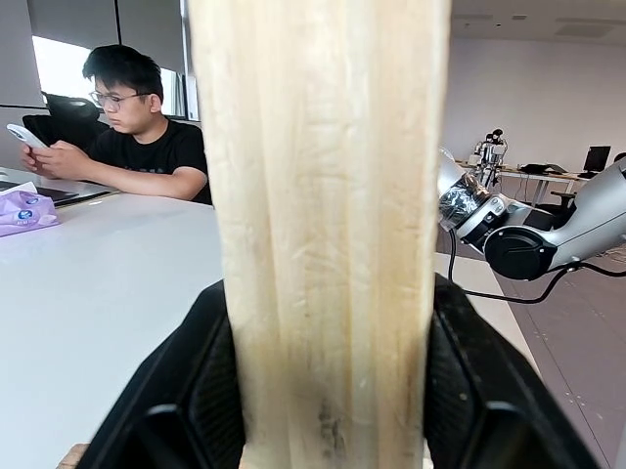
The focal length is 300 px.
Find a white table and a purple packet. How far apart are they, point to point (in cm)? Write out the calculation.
White table: at (89, 294), depth ≈ 41.1 cm
Purple packet: at (22, 211), depth ≈ 58.7 cm
Difference across the image ≈ 31.1 cm
Depth difference = 58.7 - 41.1 = 17.6 cm
Straight-line distance = √(difference across the image² + depth difference²) = √(31.1² + 17.6²) = 35.7 cm
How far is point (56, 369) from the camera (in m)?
0.288
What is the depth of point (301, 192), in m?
0.058
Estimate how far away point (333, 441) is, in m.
0.068
